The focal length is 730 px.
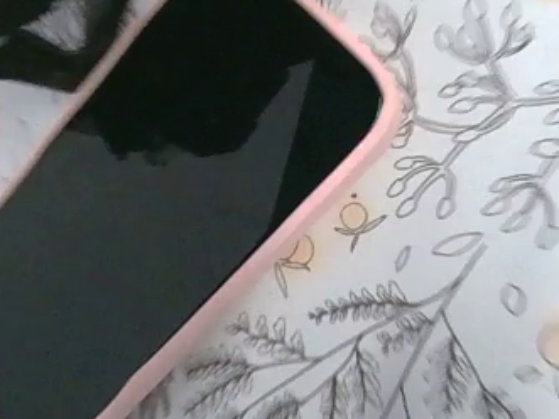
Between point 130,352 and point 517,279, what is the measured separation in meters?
0.102

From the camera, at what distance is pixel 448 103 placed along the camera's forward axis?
6.95 inches

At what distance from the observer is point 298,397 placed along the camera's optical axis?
7.37 inches

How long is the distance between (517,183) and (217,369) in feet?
0.296

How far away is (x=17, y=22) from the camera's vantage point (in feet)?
0.499

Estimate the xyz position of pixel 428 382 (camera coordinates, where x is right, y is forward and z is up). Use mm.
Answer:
(34, 174, -40)

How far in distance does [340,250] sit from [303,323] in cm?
2.1

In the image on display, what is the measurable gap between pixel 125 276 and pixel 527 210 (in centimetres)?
10.6

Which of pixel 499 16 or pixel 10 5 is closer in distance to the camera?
pixel 10 5

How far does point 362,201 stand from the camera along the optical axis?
18.4 cm

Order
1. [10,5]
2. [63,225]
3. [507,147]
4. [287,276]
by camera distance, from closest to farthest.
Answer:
[10,5]
[507,147]
[287,276]
[63,225]

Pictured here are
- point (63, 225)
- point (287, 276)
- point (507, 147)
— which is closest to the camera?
point (507, 147)

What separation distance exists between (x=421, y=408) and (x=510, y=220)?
0.157 ft

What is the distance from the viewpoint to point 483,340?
0.557 feet

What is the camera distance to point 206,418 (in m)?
0.197

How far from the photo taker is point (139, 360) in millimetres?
199

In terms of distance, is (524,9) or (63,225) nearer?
(524,9)

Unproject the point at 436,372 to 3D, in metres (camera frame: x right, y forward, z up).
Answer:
(0.036, 0.174, -0.037)

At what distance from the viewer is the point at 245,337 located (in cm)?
19.4

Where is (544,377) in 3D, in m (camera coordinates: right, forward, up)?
(0.057, 0.164, -0.036)

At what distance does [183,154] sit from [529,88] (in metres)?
0.089

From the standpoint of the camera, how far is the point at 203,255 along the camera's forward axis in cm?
19.4
